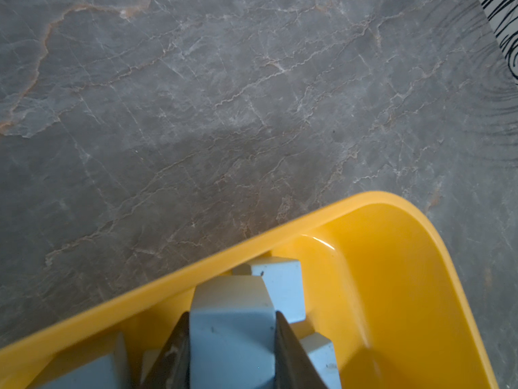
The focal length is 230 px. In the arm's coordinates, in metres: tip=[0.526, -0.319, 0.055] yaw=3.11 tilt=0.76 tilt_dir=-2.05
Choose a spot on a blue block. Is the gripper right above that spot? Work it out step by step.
Blue block: pixel (230, 333)
Spot straight below the gripper: (231, 316)
Gap right in the picture ≈ -0.007 m
Gap up in the picture ≈ 0.000 m
Picture right, in the arm's axes = (cos(yaw), sin(yaw)) = (cos(3.11), sin(3.11)) = (-1.000, 0.032)
Picture up, in the arm's axes = (-sin(yaw), cos(yaw)) = (-0.032, -1.000)
Move = gap right * picture right + gap up * picture up = -0.007 * (-1.000, 0.032) + 0.000 * (-0.032, -1.000) = (0.007, 0.000) m
Goal = tip + move = (0.526, -0.319) + (0.007, 0.000) = (0.533, -0.319) m
Length of the move = sqrt(0.007^2 + 0.000^2) = 0.007 m
Lined up (within 0.02 m)? 0.007 < 0.02, so yes
